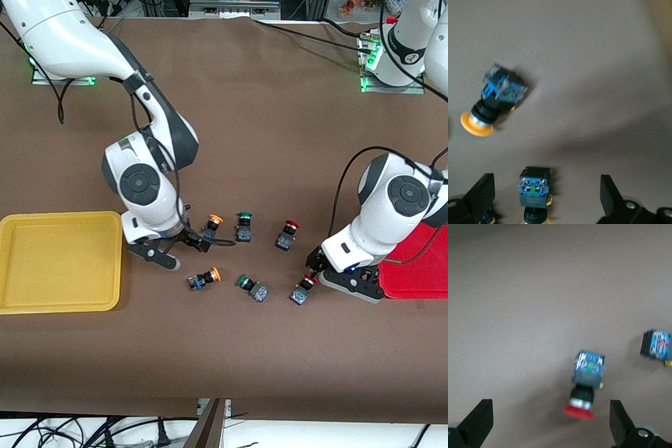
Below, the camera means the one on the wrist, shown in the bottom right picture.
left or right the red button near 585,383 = right
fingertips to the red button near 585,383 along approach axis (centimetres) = 8
